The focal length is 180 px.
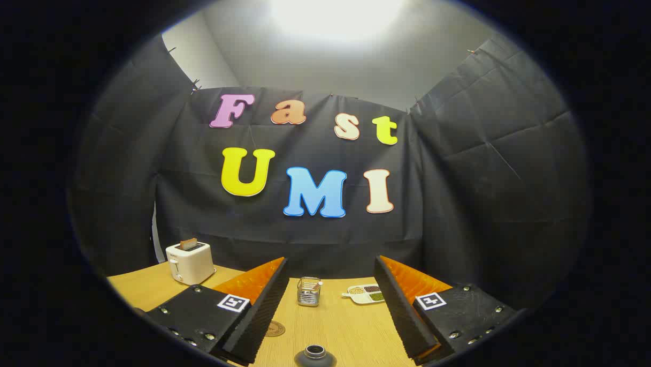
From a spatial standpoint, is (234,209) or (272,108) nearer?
(234,209)

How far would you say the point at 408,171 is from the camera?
0.98 meters

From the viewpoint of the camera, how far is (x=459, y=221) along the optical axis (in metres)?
0.65

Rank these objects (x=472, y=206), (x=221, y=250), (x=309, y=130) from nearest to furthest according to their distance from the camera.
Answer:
(x=472, y=206), (x=221, y=250), (x=309, y=130)

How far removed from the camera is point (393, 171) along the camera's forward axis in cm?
97.2

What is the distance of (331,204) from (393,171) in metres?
0.43

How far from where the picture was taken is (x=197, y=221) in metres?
0.81

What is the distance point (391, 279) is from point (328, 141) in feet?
3.23

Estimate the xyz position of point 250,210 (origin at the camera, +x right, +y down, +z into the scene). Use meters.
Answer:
(-0.402, 0.158, 0.862)

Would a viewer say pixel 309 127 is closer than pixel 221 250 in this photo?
No

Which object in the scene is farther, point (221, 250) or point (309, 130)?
point (309, 130)

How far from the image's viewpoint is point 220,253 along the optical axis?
772mm

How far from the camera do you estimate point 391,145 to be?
1040 millimetres

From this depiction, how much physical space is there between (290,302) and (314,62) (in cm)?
201.7

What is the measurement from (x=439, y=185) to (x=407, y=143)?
1.311ft

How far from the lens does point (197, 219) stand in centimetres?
80.9

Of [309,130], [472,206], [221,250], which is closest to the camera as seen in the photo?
[472,206]

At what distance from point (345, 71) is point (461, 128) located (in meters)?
1.26

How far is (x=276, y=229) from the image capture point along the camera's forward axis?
0.85m

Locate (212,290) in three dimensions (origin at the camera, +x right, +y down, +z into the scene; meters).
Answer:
(-0.067, 0.069, 0.066)

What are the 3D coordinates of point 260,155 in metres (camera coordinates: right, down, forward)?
(-0.377, -0.186, 0.954)

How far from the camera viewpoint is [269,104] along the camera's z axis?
1.07 metres

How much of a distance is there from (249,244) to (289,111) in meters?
0.96
